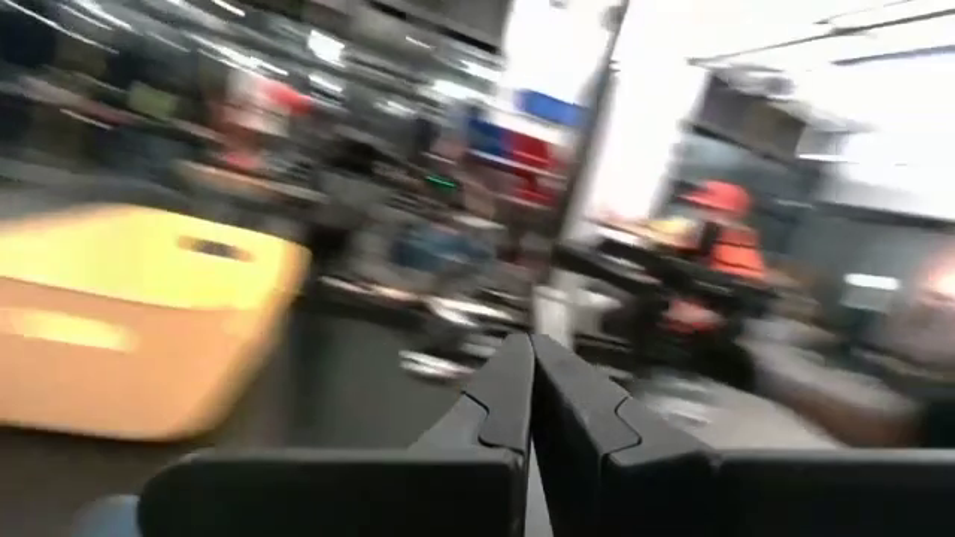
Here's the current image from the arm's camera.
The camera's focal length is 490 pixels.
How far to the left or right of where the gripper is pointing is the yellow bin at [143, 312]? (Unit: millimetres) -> left 261 mm
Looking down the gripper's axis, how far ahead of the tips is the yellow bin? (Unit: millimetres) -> 226 mm
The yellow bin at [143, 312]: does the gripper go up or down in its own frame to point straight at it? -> down
